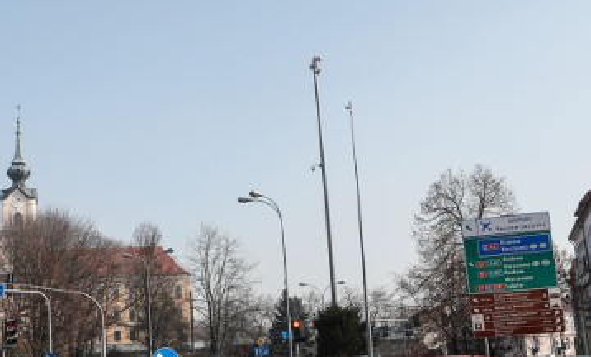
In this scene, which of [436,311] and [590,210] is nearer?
[436,311]

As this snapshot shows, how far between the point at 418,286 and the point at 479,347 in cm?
585

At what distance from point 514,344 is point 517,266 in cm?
2703

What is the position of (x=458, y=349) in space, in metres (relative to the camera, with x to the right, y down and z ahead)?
(9.69, 10.25, 47.53)

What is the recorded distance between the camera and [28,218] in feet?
231

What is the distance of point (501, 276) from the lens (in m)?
26.8

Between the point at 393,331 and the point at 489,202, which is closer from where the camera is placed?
the point at 489,202

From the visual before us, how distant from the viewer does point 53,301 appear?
63974mm

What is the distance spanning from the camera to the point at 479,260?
27.2m

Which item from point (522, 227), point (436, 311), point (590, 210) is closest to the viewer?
point (522, 227)

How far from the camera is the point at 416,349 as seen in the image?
57.1 metres

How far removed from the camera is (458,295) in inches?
1771

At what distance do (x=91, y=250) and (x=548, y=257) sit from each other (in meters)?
50.5

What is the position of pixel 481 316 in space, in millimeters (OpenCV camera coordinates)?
(6266, 4688, 27015)

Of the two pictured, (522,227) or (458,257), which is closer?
(522,227)

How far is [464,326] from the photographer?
44836mm

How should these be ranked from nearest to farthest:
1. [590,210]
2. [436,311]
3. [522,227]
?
[522,227], [436,311], [590,210]

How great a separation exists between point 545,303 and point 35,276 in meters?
48.8

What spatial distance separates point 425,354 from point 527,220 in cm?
2385

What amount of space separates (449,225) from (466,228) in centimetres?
2055

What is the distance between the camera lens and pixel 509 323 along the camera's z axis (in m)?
26.8

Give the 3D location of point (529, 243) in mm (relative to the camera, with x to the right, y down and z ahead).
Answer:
(7724, 2185, 26693)

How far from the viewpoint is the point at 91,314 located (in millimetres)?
67774
